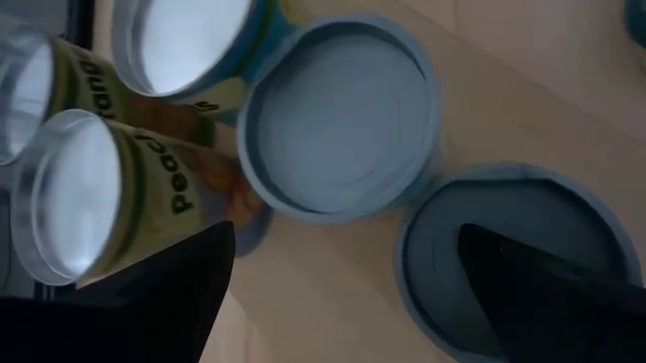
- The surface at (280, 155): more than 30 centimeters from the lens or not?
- no
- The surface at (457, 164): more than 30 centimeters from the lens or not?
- no
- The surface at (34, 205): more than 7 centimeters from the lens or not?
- yes
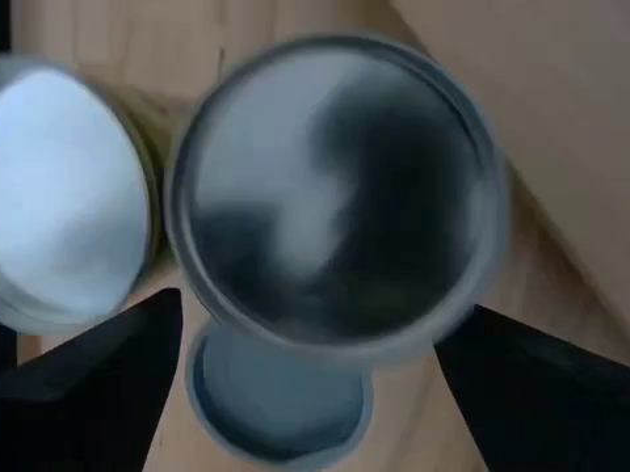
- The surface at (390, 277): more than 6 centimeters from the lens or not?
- yes
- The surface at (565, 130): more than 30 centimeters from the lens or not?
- no
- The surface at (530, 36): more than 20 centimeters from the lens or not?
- no
